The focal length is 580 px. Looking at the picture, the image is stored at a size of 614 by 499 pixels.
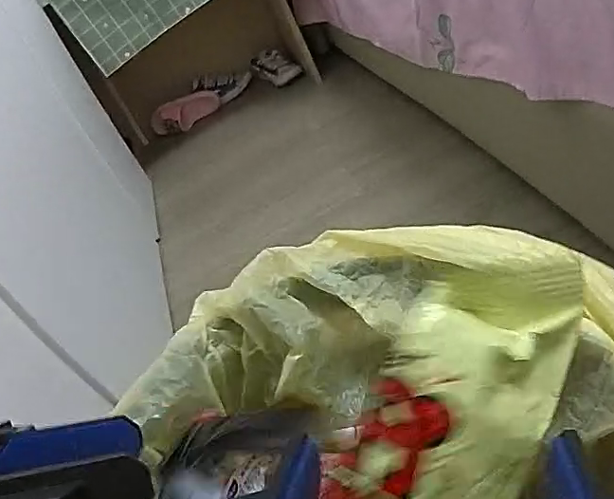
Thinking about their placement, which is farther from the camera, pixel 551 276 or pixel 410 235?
pixel 410 235

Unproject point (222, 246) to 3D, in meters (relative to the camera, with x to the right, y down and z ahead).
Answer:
(-0.187, -0.009, 1.282)

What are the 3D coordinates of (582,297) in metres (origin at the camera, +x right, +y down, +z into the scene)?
(0.089, 0.015, 0.176)

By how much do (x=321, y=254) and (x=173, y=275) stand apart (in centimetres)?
108.2

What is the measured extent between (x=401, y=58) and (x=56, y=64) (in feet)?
2.590

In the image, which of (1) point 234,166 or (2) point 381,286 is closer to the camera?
(2) point 381,286

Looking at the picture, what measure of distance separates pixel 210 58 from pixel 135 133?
1.100 feet

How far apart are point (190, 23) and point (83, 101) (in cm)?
52.7

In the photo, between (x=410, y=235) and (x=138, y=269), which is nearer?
(x=410, y=235)

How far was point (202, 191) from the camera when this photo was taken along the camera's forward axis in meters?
1.509

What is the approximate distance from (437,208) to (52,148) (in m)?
0.713

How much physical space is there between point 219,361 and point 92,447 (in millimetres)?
66

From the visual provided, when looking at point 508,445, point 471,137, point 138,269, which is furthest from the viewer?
point 138,269

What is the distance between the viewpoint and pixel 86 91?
143.0 centimetres

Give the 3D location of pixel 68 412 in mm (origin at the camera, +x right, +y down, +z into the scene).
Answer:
(-273, 170, 600)

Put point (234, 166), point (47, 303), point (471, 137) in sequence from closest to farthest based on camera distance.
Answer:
point (47, 303) < point (471, 137) < point (234, 166)

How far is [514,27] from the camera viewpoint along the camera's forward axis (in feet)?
2.203

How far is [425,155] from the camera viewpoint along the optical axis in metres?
1.175

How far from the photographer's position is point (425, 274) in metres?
0.222

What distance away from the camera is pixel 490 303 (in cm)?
19.9

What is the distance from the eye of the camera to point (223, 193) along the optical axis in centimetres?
144.8

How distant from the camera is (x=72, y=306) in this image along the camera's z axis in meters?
0.762

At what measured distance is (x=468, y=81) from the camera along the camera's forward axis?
913 mm
